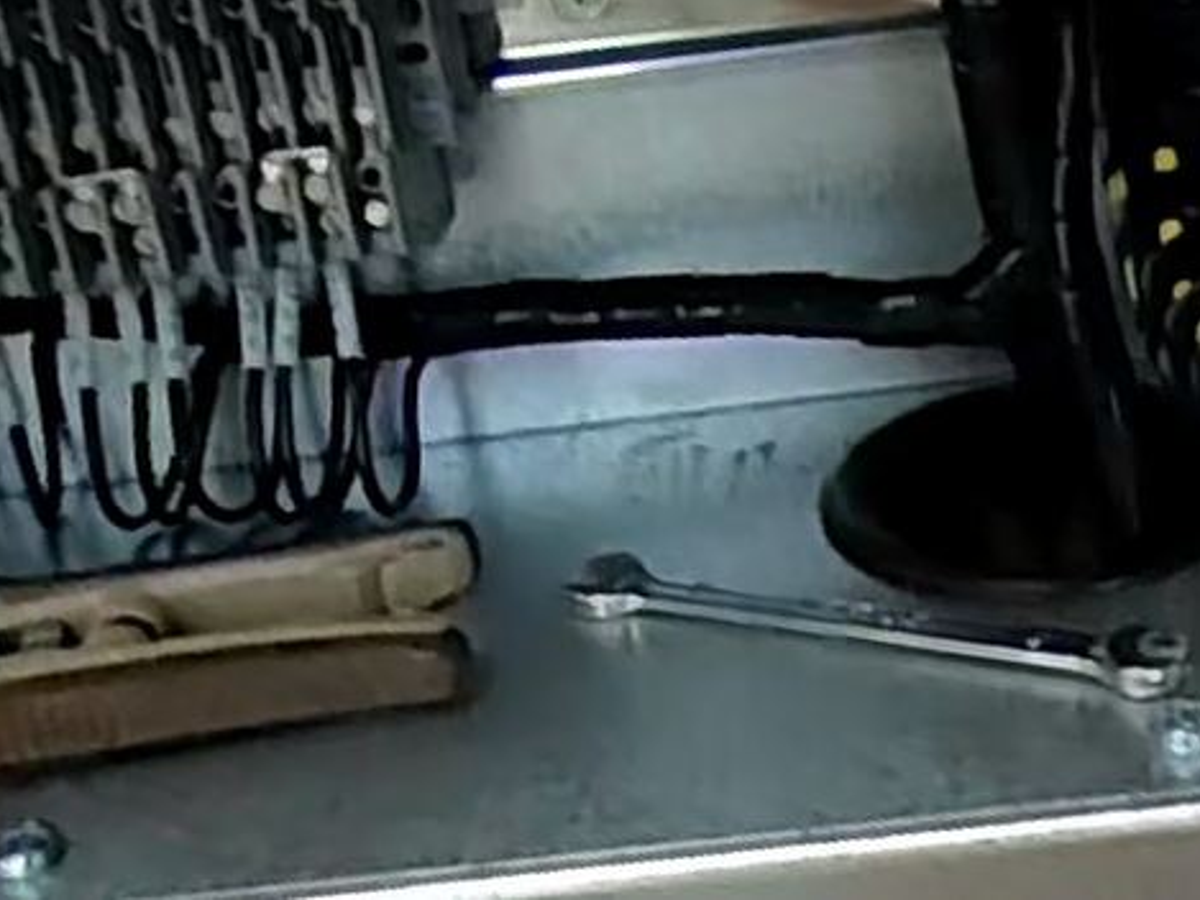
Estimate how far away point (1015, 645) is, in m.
0.311
